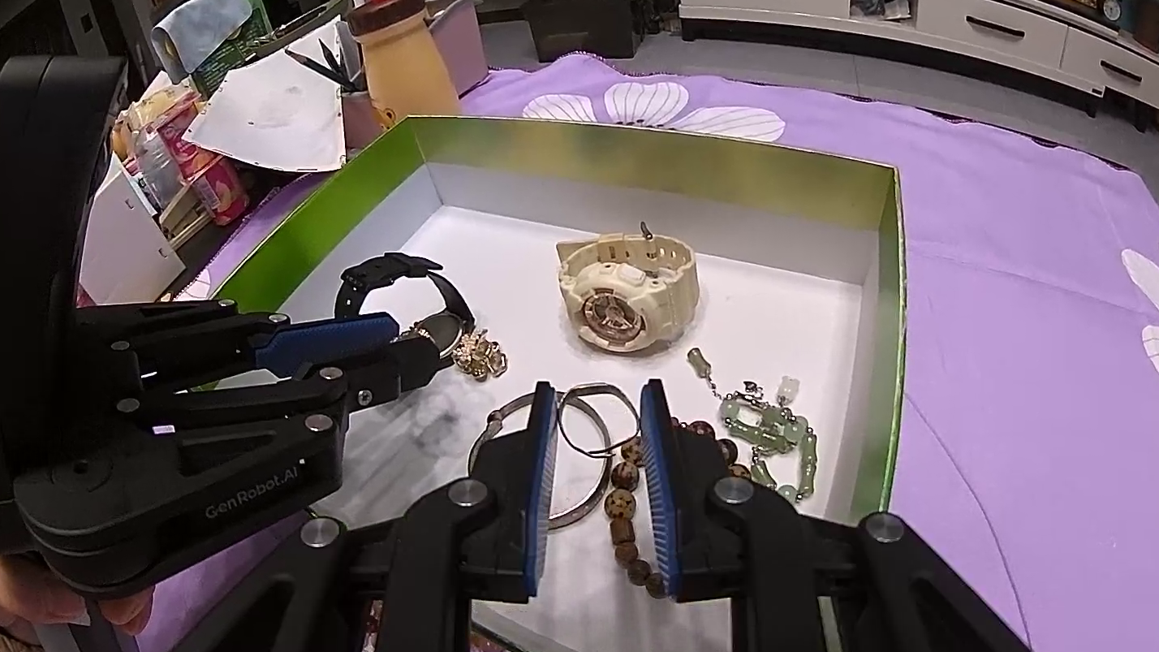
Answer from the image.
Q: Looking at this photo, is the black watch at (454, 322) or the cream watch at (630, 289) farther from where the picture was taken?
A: the black watch
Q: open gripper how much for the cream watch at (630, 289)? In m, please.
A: 0.058m
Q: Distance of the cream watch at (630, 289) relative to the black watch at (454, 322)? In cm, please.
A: 10.0cm
